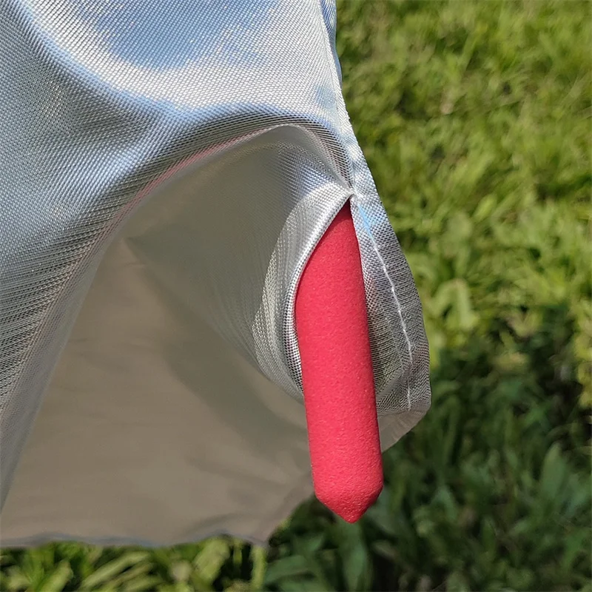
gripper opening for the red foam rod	18 mm.
